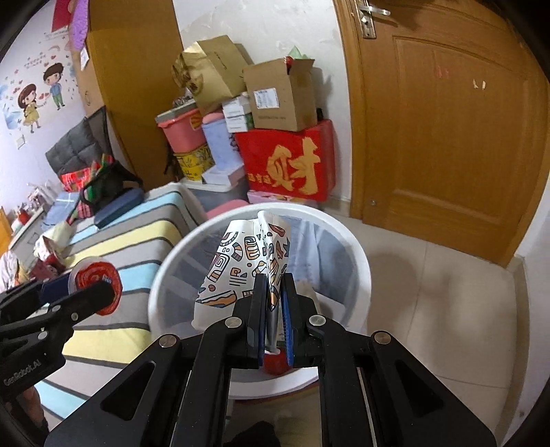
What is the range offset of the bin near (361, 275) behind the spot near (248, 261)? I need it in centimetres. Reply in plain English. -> The bin near (361, 275) sits 4.8 cm further back.
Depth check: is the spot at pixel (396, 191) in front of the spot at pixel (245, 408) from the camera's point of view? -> No.
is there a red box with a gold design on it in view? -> Yes, there's a red box with a gold design under the cardboard box near the wall.
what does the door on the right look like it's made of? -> Brown wood
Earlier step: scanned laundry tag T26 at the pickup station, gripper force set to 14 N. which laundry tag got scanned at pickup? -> The laundry tag scanned at pickup was T26.
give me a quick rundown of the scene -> A black gripper is holding a patterned, crumpled item over a round white tub in an indoor room. Behind the tub there's a stack of boxes and containers against the wall, with a striped surface on the left. A closed brown door and a tiled floor are on the right.
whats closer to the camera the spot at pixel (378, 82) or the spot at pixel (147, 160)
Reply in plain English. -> The spot at pixel (378, 82), by the look of it.
